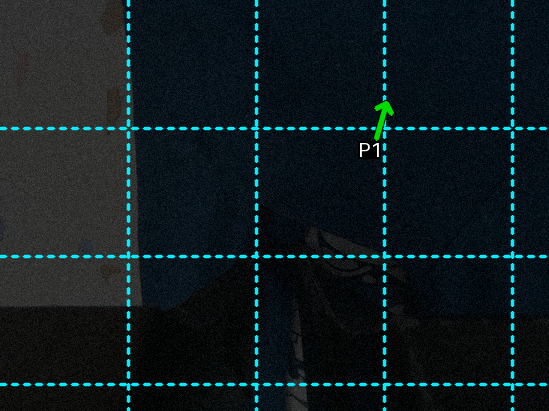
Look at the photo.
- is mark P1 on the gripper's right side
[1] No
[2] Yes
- 2
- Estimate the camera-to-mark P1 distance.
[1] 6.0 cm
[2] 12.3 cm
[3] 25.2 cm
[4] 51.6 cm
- 2
